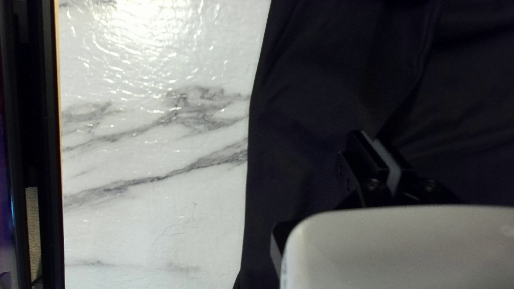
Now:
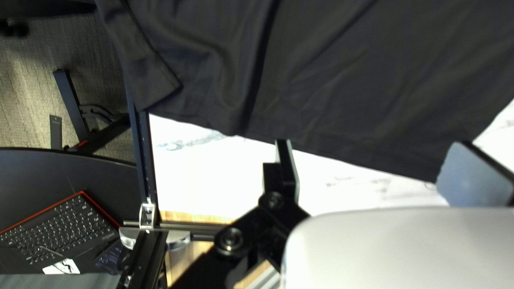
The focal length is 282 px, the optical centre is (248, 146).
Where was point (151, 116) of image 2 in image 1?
out of view
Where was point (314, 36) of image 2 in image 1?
out of view
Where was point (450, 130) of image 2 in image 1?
out of view
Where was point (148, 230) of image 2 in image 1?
out of view
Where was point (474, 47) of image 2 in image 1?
out of view
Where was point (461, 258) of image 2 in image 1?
on the gripper
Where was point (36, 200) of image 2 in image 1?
out of view
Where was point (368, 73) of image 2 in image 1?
out of view
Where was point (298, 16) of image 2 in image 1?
out of view
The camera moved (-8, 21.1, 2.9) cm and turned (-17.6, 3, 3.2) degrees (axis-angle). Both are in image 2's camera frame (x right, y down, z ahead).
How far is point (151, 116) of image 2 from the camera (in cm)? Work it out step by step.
Match in image 1: out of view, so can't triangulate
Depth by eye ≈ 32.4 cm
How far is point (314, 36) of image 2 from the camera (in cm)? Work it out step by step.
Match in image 1: out of view, so can't triangulate
Depth by eye ≈ 28.1 cm
